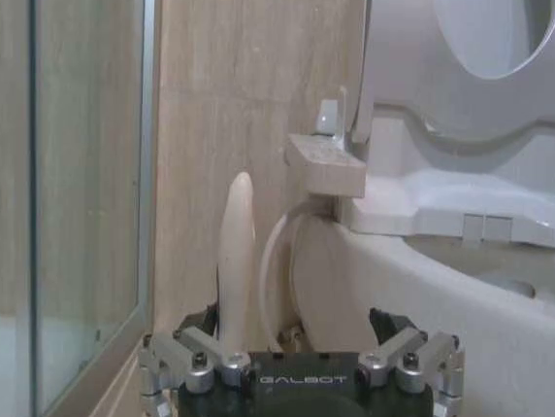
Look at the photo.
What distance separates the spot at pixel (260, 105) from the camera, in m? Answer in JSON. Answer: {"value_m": 0.718}
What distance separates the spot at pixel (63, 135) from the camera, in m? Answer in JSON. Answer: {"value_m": 0.432}
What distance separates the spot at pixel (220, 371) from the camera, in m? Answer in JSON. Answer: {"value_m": 0.124}
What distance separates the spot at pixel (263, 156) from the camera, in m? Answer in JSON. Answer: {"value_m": 0.713}
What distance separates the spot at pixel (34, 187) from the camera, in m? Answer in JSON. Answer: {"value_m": 0.369}
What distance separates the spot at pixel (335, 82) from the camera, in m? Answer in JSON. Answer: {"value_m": 0.739}
